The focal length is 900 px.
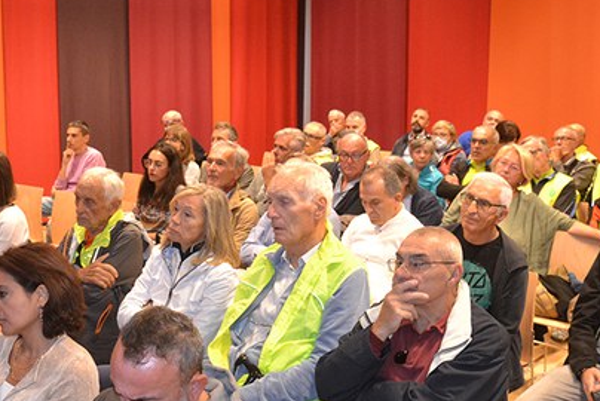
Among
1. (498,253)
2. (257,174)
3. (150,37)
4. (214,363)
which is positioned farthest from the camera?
(150,37)

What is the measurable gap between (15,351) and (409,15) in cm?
992

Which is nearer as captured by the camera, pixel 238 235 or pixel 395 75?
pixel 238 235

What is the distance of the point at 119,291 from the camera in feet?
12.9

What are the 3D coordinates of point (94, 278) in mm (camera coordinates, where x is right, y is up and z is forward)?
(-891, -338, 3838)

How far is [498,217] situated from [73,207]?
11.1ft

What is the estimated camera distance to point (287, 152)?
7.01 meters

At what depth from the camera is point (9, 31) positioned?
941 cm

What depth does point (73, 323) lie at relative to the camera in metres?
2.58

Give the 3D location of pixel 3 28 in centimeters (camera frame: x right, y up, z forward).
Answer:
(-315, 183, 937)

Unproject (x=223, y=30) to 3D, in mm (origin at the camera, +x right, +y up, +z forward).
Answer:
(-993, 2195, 11647)

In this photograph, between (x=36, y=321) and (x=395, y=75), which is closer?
(x=36, y=321)

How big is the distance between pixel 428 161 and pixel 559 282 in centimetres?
269

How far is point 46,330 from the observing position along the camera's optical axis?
2.56 metres

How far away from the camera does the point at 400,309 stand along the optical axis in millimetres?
2595

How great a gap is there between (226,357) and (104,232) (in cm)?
122

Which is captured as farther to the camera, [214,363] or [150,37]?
[150,37]

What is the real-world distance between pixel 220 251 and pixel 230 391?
1.39m

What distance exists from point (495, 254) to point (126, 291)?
1.58m

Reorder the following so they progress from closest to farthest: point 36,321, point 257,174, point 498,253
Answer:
1. point 36,321
2. point 498,253
3. point 257,174

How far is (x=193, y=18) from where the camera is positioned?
36.8 feet

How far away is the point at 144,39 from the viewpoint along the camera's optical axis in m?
10.7

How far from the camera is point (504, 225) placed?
5.30 meters
